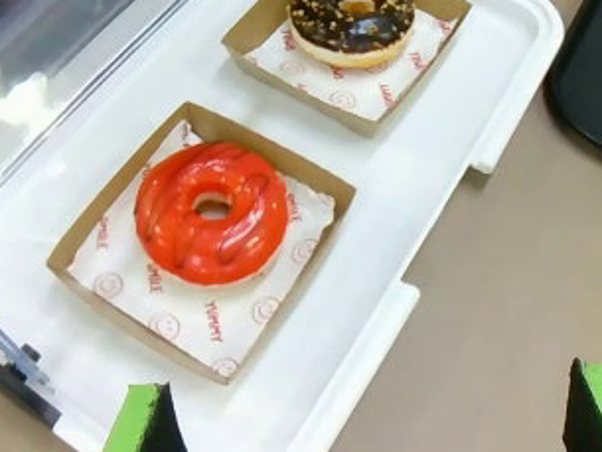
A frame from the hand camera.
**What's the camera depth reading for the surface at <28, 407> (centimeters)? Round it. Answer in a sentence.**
The depth is 36 centimeters.

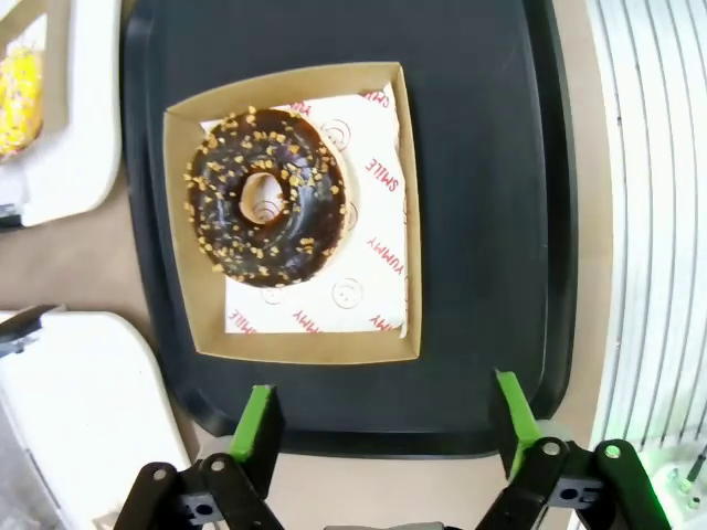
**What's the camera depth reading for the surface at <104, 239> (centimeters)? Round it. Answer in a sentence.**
The depth is 26 centimeters.

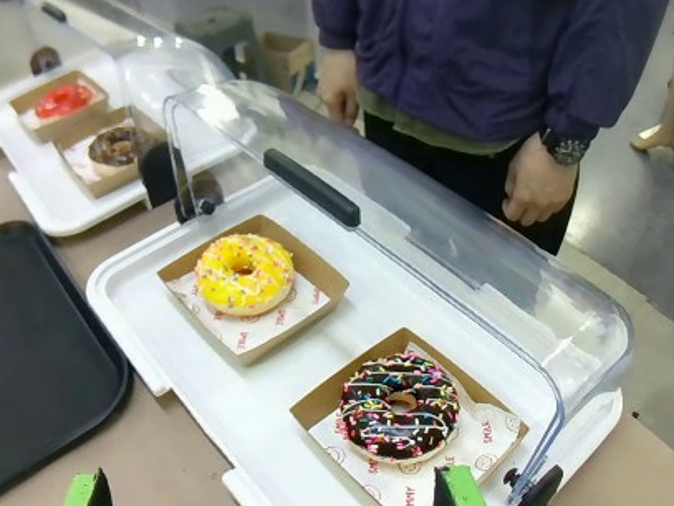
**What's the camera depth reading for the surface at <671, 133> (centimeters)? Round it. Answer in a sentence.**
The depth is 203 centimeters.

